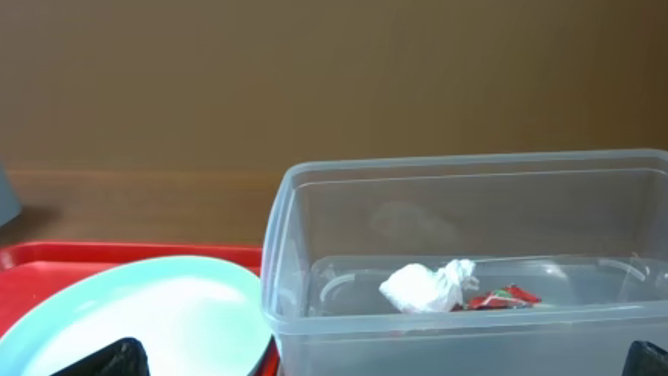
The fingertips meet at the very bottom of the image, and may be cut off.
The distance from the fingertips to the plate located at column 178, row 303 is 34 centimeters.
